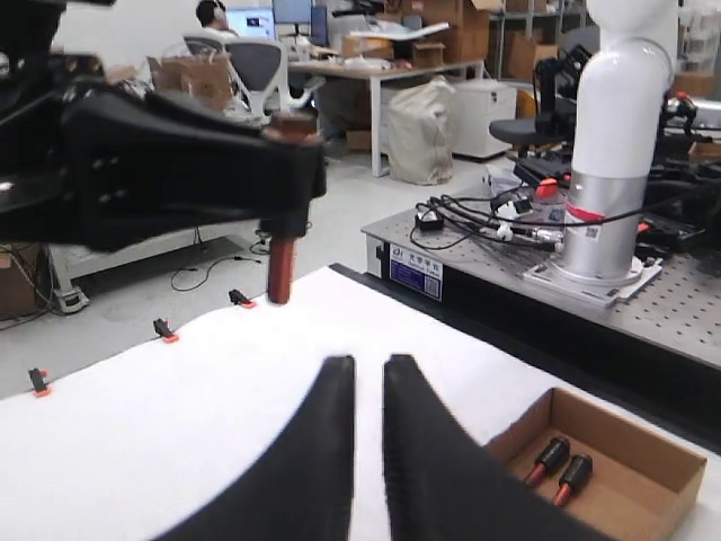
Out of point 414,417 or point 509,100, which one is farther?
point 509,100

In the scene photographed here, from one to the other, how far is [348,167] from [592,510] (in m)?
3.76

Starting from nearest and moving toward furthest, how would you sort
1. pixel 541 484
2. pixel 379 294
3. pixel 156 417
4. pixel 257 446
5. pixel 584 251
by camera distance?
pixel 257 446 → pixel 541 484 → pixel 156 417 → pixel 584 251 → pixel 379 294

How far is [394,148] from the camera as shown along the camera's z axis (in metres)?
3.81

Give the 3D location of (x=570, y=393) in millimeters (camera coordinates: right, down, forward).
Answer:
(207, 150, 557)

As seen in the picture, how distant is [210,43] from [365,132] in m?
1.49

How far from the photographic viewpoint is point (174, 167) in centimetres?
18.5

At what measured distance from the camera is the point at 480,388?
64.2 cm

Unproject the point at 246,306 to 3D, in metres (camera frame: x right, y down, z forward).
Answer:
(-0.183, 0.093, 0.841)

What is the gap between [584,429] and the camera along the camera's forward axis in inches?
21.79

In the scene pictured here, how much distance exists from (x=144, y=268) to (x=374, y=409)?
88.66 inches

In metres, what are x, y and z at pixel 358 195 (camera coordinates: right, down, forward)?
(-0.045, -0.325, 3.566)

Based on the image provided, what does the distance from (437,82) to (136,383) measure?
3.41m

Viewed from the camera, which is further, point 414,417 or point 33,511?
point 33,511

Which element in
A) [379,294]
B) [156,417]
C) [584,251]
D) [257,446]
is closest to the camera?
[257,446]

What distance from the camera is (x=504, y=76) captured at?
4.65m

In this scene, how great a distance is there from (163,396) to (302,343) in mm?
184

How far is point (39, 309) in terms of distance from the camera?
7.517 feet

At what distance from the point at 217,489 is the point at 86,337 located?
90.05 inches

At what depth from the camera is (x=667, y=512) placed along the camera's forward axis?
0.43 m

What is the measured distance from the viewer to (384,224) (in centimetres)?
100.0

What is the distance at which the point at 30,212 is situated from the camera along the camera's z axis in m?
0.20

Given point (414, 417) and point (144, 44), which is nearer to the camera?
point (414, 417)
